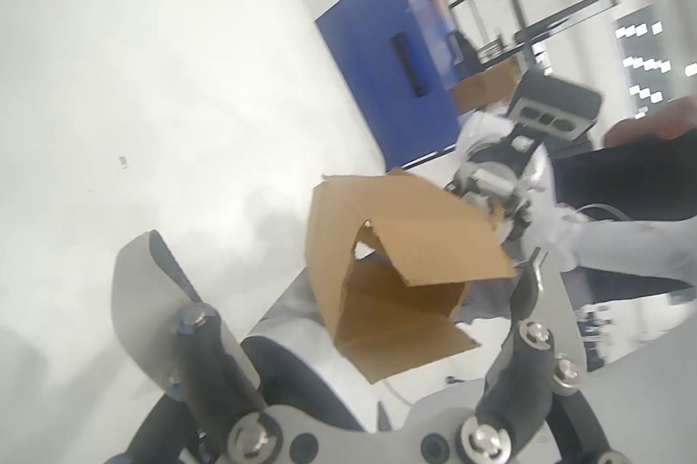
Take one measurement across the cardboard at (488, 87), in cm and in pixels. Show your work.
Actual size ≈ 8.6 cm
Opposite edges: (481, 72), (495, 102)
Apparent size = √((495 − 481)² + (102 − 72)²) = 33 px
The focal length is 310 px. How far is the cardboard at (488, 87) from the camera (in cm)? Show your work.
Distance = focal length × actual size / apparent size = 310 × 8.6 / 33 = 80.8 cm
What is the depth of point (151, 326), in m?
0.076
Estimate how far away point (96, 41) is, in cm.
28.4
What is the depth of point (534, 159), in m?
0.341
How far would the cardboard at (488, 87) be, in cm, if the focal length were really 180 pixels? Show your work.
Distance = focal length × actual size / apparent size = 180 × 8.6 / 33 = 46.9 cm
